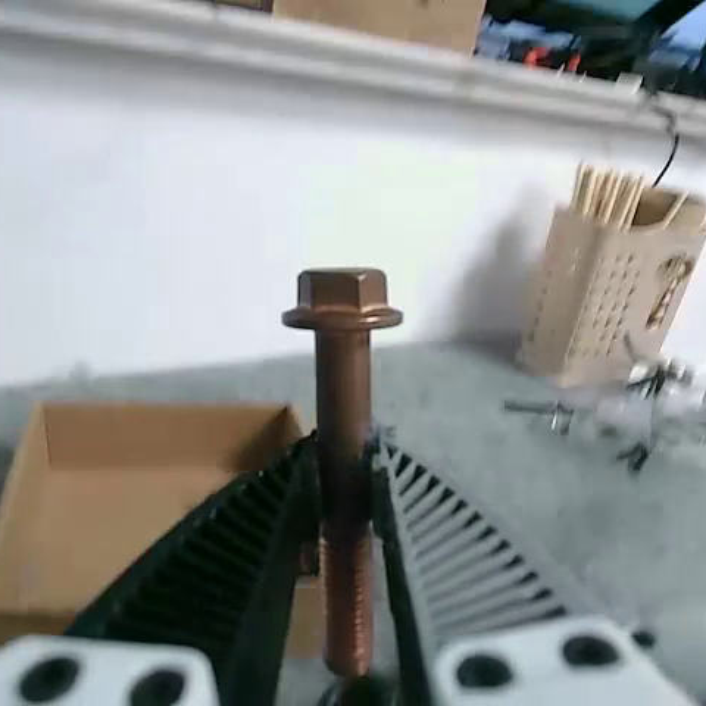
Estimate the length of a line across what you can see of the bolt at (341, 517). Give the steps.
Real size ~ 8.5 cm
Opposite edges: (341, 269), (341, 674)
Apparent size = 674 - 269 = 405 px
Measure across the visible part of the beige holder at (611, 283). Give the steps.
Real size ~ 15.5 cm
Opposite edges: (540, 263), (679, 305)
Apparent size = sqrt((679 - 540)**2 + (305 - 263)**2) = 145 px
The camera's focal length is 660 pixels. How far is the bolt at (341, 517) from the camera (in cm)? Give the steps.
Depth = focal length * real size / apparent size = 660 * 8.5 / 405 = 13.9 cm
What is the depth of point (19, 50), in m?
0.43
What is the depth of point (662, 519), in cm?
47.0
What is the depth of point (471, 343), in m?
0.72
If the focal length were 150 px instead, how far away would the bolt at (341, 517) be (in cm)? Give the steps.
Depth = focal length * real size / apparent size = 150 * 8.5 / 405 = 3.1 cm
